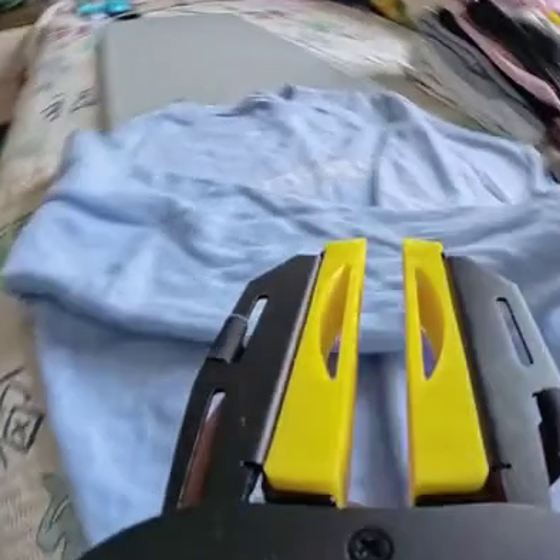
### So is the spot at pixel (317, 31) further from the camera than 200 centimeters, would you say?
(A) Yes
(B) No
(B) No

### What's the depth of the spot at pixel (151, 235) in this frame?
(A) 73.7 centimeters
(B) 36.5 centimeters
(B) 36.5 centimeters

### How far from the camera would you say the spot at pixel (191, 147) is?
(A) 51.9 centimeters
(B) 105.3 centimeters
(A) 51.9 centimeters

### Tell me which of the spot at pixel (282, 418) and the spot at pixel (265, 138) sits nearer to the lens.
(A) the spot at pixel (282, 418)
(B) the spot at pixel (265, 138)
(A) the spot at pixel (282, 418)

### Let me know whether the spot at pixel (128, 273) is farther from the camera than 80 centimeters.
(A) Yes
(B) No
(B) No

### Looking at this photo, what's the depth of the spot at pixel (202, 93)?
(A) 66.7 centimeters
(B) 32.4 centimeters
(A) 66.7 centimeters

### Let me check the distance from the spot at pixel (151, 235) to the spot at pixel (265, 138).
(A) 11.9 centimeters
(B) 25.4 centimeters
(B) 25.4 centimeters

